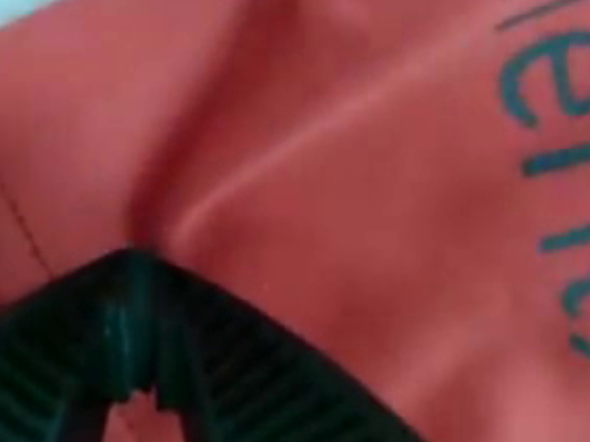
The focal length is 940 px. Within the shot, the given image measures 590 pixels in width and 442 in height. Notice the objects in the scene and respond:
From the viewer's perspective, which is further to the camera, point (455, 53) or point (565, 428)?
point (565, 428)

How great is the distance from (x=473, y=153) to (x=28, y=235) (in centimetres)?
5.5

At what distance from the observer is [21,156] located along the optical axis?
0.108m

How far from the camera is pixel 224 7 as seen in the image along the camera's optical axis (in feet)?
0.347

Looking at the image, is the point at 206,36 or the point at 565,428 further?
the point at 565,428

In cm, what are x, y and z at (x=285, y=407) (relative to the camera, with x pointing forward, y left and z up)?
(9.9, 0.1, -1.9)

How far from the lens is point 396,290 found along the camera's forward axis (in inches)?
4.92

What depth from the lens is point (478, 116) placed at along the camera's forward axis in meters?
0.116

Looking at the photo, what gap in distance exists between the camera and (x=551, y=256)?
4.93 inches

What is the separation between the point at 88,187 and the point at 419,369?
51 mm

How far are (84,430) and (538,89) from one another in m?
0.066

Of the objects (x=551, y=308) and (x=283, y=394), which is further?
(x=551, y=308)

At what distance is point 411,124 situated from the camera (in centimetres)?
11.5

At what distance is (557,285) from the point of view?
127 millimetres

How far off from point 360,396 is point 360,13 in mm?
42

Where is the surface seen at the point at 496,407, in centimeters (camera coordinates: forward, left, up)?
(13.4, -2.7, -2.5)

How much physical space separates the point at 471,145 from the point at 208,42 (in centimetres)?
3.5

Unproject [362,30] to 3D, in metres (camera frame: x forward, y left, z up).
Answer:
(0.108, -0.008, 0.022)

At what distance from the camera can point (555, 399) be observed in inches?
5.32

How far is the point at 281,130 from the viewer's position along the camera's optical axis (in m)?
0.111

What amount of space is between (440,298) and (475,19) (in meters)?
0.037
